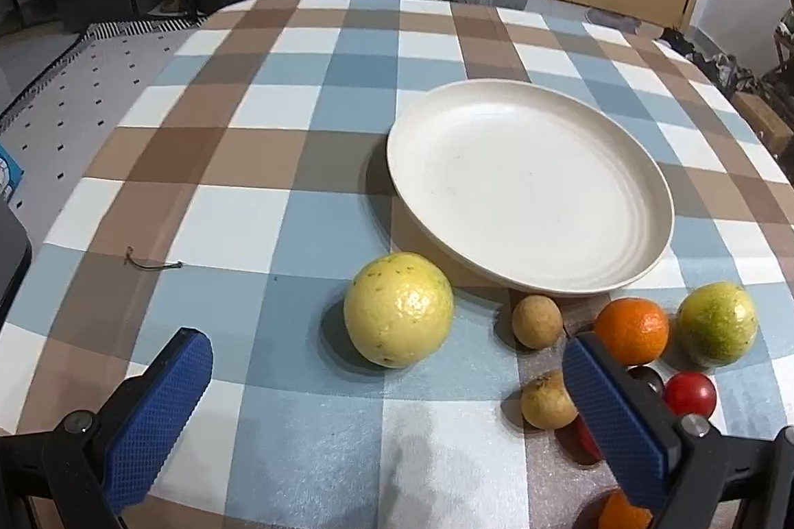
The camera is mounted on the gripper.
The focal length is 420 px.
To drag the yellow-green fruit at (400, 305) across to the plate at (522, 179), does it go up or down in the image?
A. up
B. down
A
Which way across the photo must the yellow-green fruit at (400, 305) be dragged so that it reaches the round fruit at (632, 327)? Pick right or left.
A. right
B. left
A
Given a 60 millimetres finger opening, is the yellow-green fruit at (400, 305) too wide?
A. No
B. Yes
A
